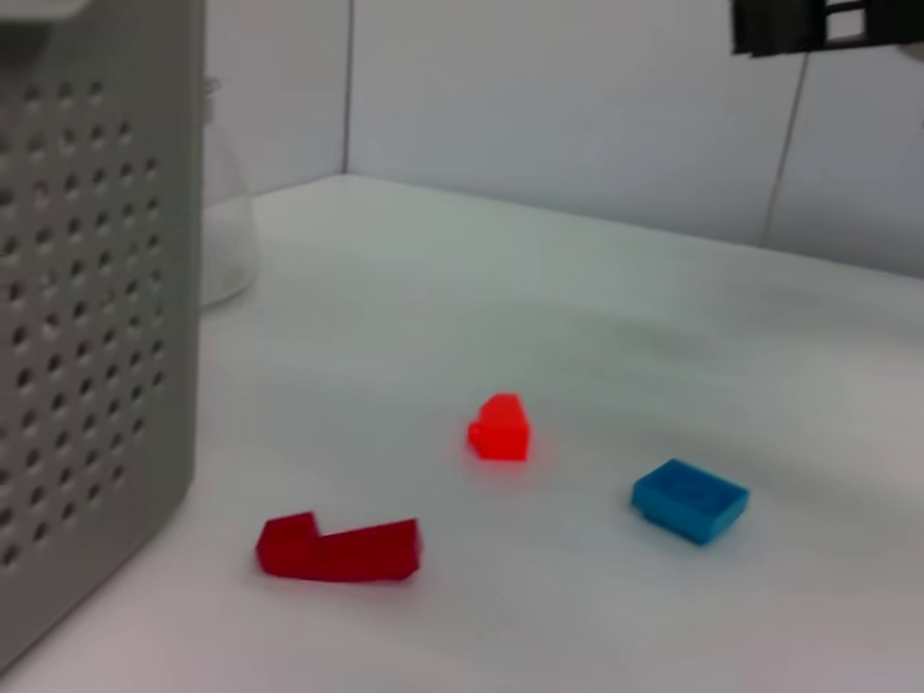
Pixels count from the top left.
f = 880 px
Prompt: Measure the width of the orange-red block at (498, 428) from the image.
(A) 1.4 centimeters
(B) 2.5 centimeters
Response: (B) 2.5 centimeters

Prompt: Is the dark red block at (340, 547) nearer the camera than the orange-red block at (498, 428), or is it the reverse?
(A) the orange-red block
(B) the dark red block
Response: (B) the dark red block

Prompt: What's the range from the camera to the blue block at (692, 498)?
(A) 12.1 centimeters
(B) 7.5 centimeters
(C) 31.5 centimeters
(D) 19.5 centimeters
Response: (C) 31.5 centimeters

